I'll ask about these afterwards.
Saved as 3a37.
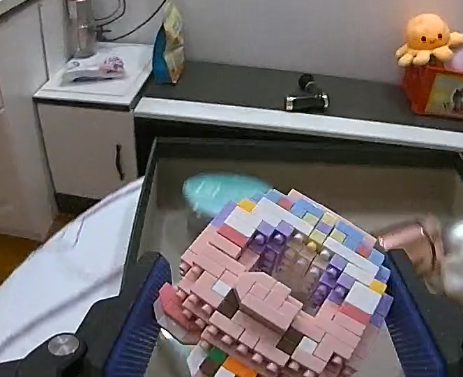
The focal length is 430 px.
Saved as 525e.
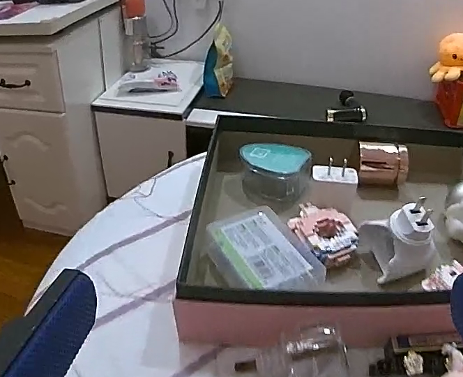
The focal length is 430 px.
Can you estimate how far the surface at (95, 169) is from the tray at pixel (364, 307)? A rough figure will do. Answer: 1219 millimetres or so.
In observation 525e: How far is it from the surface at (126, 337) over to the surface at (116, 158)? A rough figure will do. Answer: The distance is about 1121 millimetres.
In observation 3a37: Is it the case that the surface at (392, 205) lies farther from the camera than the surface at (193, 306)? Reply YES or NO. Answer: YES
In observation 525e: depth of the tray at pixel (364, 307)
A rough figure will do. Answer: 257 millimetres, roughly.
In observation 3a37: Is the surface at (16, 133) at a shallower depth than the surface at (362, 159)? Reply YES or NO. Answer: NO
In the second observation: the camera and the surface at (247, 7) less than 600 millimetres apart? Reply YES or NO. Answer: NO
